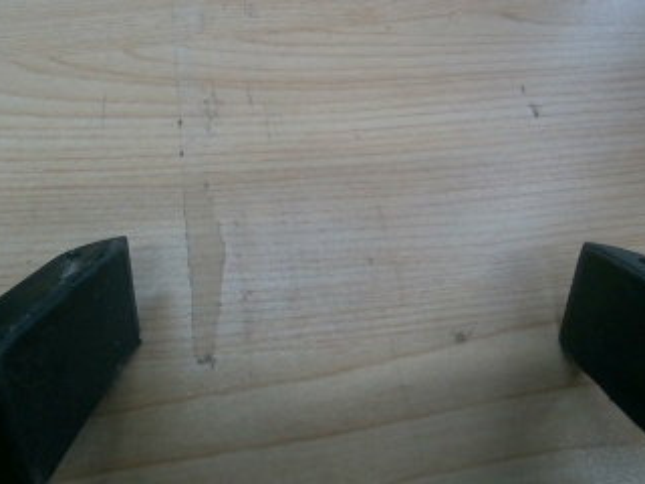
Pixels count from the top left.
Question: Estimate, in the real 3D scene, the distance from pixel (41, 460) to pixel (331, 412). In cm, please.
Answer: Approx. 5.1 cm

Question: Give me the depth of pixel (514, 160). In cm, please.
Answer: Approx. 11.5 cm

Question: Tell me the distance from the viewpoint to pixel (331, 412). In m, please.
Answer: Approx. 0.089 m

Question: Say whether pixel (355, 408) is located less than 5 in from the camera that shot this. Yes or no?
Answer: Yes

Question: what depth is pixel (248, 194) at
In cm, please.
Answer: Approx. 10.9 cm

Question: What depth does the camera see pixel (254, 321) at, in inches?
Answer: Approx. 3.8 in

